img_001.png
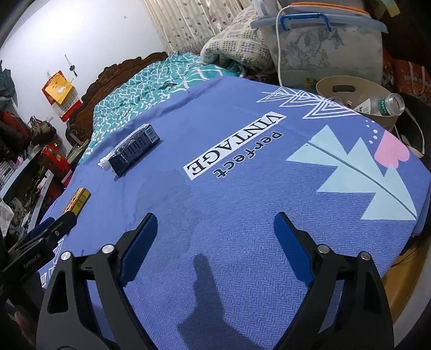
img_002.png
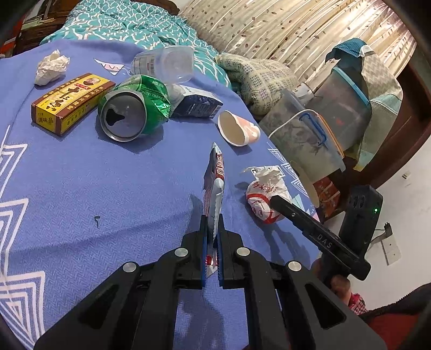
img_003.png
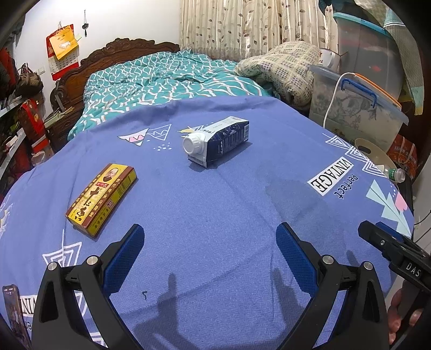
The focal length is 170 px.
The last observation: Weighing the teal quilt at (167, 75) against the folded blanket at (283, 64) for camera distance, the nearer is the folded blanket.
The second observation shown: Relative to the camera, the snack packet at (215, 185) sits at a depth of 9 centimeters.
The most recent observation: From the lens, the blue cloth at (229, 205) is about 21 centimeters away.
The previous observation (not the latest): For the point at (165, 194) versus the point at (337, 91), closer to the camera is the point at (165, 194).
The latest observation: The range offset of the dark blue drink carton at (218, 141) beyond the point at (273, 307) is 14 centimeters.
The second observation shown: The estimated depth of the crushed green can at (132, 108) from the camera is 14 centimeters.
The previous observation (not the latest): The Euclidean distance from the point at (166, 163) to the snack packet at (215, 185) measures 12 centimeters.
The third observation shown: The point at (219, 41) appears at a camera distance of 132 centimeters.
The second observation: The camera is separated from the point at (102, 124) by 14 centimeters.
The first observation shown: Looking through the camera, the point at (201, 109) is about 38 centimeters away.
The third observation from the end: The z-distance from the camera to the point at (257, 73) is 61 centimeters.
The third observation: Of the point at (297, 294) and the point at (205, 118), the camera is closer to the point at (297, 294).
